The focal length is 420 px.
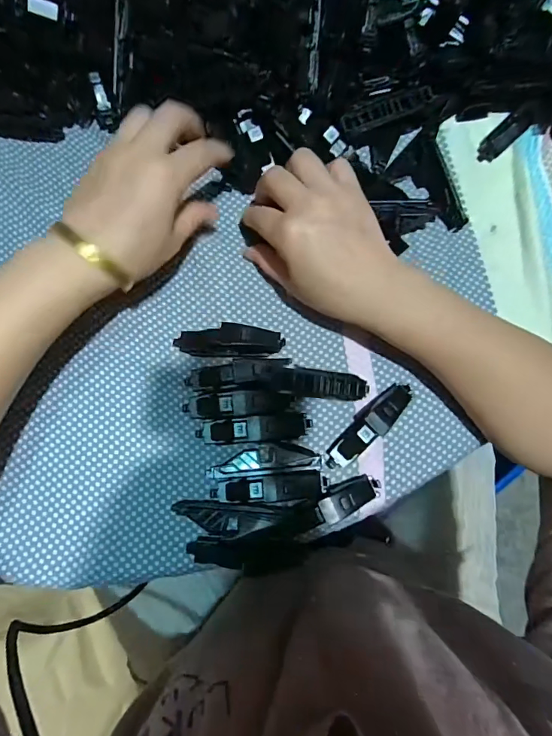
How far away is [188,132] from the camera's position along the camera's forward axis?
265mm

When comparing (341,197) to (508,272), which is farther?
(508,272)

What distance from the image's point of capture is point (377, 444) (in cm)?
31.2

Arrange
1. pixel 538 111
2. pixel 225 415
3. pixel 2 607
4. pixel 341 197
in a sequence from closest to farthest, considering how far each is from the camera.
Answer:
pixel 341 197 < pixel 225 415 < pixel 538 111 < pixel 2 607

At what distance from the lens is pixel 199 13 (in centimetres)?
30.4

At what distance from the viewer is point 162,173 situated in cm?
24.8

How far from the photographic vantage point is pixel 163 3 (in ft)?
0.991

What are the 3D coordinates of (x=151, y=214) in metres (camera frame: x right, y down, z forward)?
(-0.074, -0.090, 0.250)

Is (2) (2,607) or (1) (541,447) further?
(2) (2,607)

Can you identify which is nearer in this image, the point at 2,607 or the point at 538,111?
the point at 538,111

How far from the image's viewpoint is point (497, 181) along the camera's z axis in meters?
0.358

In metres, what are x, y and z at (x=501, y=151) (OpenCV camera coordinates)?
(0.193, -0.184, 0.361)

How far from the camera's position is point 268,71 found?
0.317 metres

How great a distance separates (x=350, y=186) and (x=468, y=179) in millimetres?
144

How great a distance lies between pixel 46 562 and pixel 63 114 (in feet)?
1.147

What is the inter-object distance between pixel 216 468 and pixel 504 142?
358 mm

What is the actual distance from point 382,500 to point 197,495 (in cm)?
13.3

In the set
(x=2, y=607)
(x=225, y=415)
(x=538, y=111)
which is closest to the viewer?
(x=225, y=415)

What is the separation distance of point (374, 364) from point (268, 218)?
13.3 centimetres

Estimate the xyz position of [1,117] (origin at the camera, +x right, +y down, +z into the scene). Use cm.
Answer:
(-22.8, -20.7, 35.1)

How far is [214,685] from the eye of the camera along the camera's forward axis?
24.5cm

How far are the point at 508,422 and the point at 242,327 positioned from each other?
194mm

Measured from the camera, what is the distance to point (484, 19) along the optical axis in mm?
326
